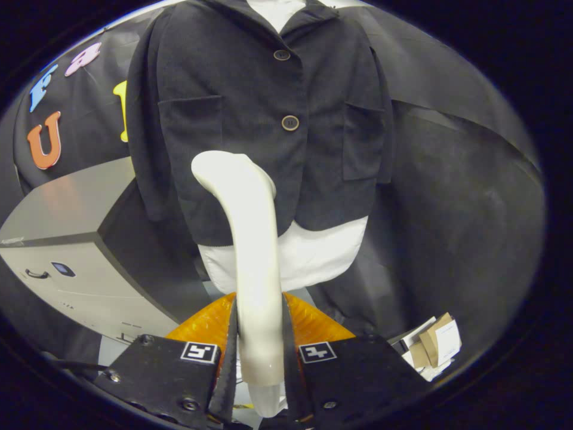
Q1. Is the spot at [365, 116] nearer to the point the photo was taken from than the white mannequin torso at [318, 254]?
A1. Yes

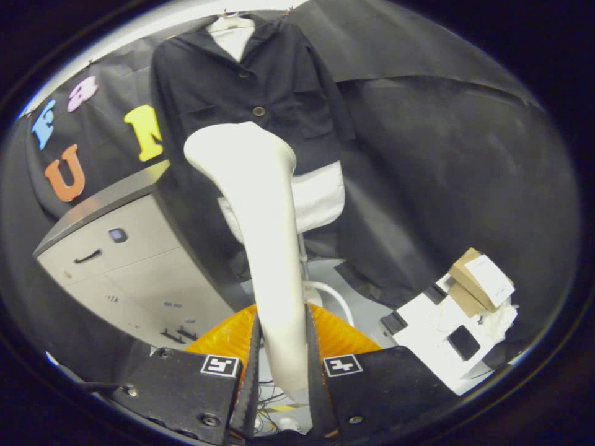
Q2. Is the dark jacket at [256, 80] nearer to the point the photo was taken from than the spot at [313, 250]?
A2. Yes

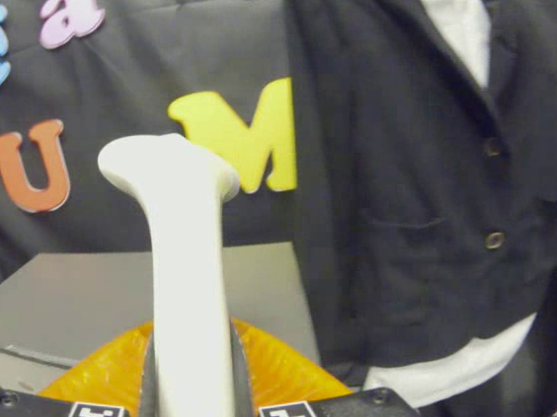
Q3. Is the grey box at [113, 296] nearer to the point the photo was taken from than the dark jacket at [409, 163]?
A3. No

